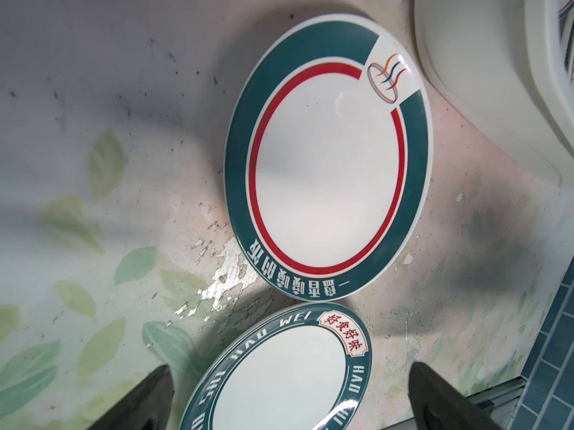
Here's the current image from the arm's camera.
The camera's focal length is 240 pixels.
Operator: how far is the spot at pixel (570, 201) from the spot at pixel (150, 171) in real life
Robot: approximately 26.8 inches
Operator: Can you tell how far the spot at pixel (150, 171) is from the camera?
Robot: approximately 5.4 inches
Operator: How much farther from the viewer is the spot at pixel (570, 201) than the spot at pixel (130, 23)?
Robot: approximately 12.8 inches
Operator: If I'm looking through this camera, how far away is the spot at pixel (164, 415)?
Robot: approximately 3.2 inches
